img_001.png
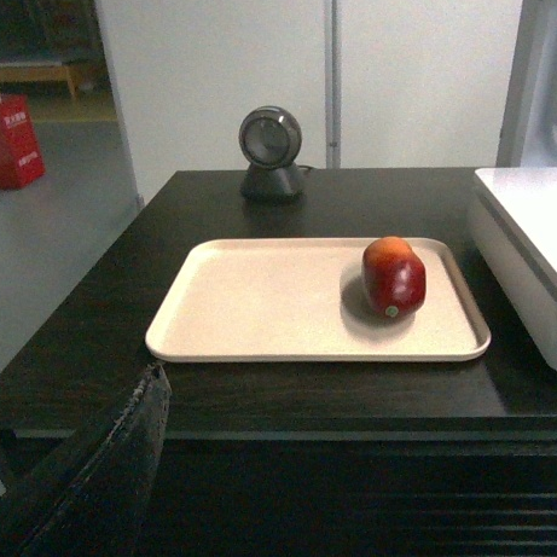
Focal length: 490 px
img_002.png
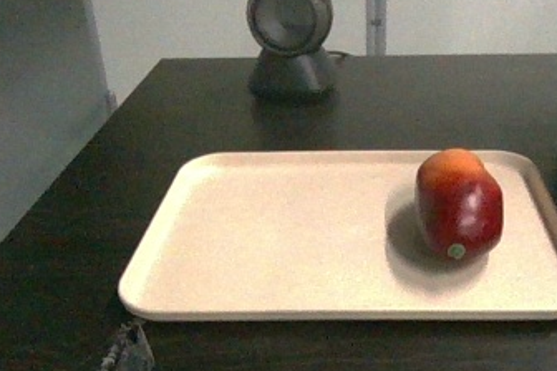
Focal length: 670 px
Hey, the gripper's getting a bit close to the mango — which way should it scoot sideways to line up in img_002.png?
Right
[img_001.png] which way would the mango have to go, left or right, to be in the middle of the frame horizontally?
Left
